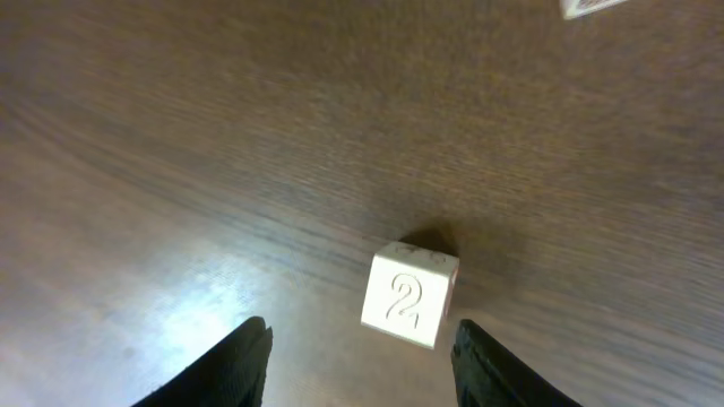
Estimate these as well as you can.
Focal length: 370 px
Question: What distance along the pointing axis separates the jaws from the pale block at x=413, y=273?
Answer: 4.4 cm

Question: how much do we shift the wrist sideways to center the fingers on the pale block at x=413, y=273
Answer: Right 2.1 cm

